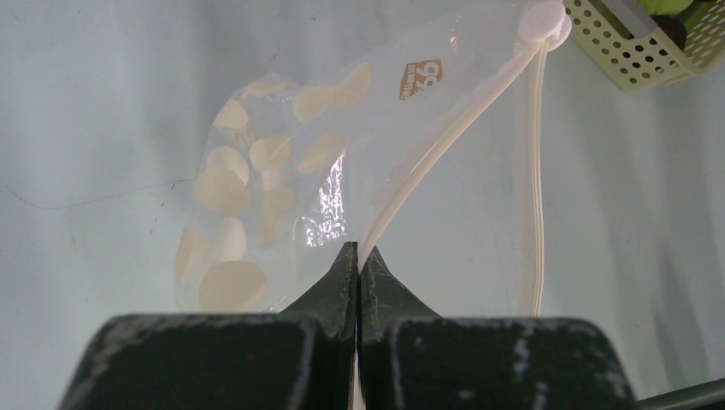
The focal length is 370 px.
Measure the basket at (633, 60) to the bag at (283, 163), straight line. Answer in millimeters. 370 millimeters
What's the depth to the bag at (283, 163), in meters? 0.360 meters
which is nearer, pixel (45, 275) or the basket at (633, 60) pixel (45, 275)
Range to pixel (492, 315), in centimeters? 38.0 centimeters
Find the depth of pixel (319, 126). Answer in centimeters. 36.9 centimeters
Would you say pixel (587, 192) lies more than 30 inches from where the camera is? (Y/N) N
